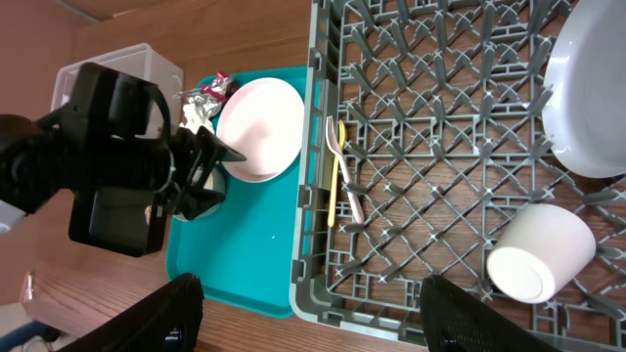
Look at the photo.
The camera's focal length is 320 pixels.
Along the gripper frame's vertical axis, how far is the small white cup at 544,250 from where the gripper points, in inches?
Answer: down 4.2 inches
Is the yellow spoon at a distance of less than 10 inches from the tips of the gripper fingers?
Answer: no
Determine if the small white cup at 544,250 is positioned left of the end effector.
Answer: no
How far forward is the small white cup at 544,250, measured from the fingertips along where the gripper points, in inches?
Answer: approx. 6.2 inches
